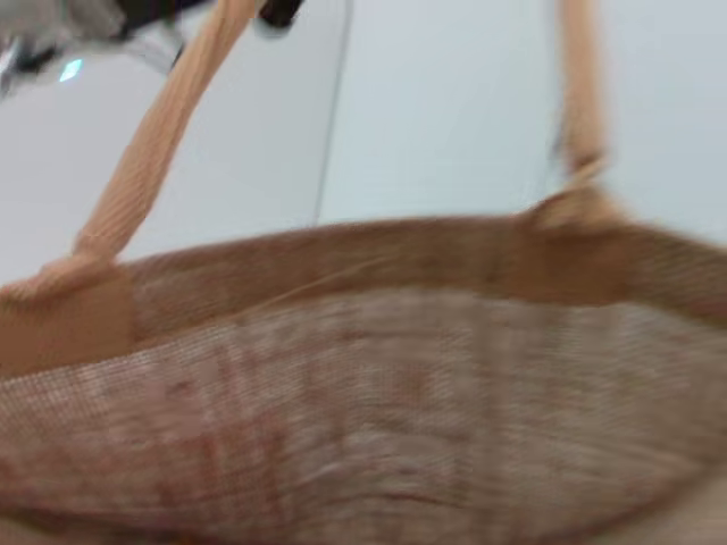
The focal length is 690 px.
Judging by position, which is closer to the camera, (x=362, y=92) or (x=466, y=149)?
(x=466, y=149)

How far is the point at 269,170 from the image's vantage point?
3.191 ft

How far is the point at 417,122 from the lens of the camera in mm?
807

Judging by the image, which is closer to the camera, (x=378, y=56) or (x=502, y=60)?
(x=502, y=60)

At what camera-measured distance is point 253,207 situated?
38.21 inches

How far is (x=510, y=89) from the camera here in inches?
26.98

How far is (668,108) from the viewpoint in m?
0.546

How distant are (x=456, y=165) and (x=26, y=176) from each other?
50.3 cm

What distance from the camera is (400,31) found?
853 millimetres

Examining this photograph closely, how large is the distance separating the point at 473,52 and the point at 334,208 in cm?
31.4

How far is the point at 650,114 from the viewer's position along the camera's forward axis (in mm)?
559

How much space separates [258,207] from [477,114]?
379mm

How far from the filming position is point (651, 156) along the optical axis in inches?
21.82

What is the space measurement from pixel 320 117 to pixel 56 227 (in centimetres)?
38.5

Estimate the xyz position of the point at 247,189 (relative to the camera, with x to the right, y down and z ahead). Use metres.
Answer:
(-0.173, -0.119, 0.961)

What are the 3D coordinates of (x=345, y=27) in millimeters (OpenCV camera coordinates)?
(-36, -352, 986)

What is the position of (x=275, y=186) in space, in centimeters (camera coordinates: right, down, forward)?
(-13.7, -12.5, 98.1)

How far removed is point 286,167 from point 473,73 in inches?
13.64

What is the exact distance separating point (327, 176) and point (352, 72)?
0.148 meters

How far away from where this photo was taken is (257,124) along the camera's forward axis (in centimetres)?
95.1

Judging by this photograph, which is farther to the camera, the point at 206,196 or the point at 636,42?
the point at 206,196
